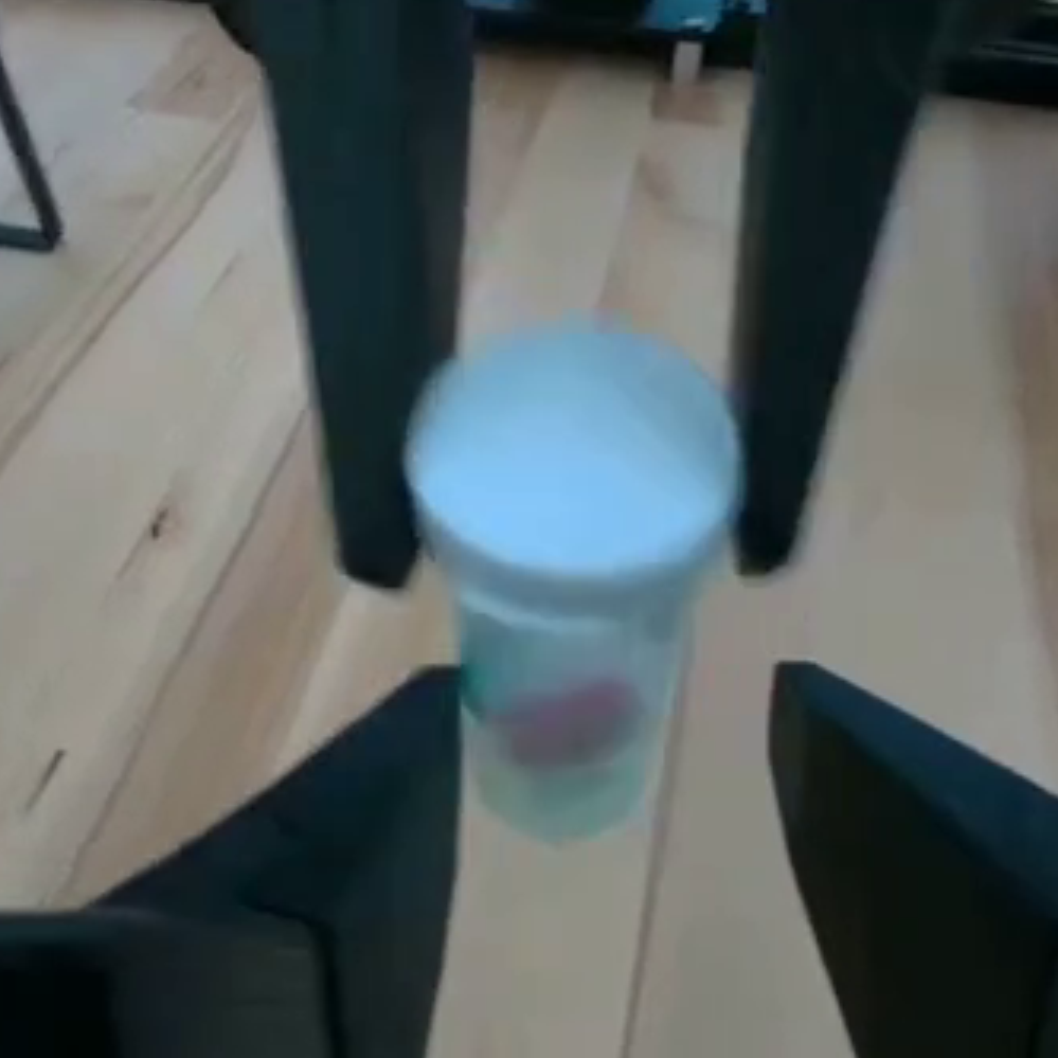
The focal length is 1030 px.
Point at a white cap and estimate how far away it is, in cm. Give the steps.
Pixel: (570, 446)
Opposite edges: (418, 505), (734, 431)
Apparent size = sqrt((734 - 418)^2 + (505 - 431)^2) = 325 px
Physical size: about 2.5 cm
Distance = focal length * physical size / apparent size = 1030 * 2.5 / 325 = 7.9 cm
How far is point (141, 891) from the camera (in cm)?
6.2
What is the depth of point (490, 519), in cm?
7.7
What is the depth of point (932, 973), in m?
0.072
